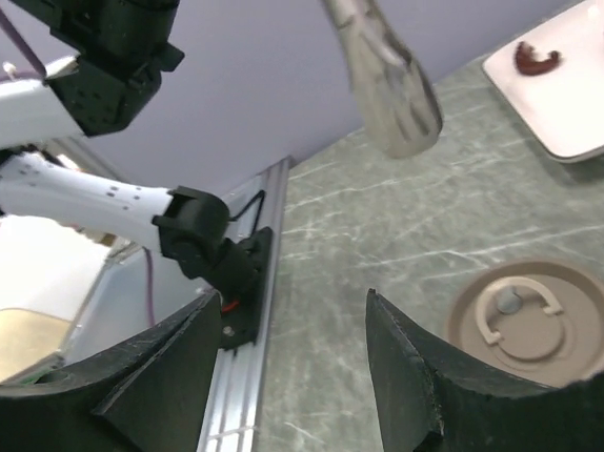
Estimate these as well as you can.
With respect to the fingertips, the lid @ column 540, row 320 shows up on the right side of the frame.
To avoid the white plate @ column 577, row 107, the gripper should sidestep left.
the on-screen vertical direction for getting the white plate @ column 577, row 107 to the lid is down
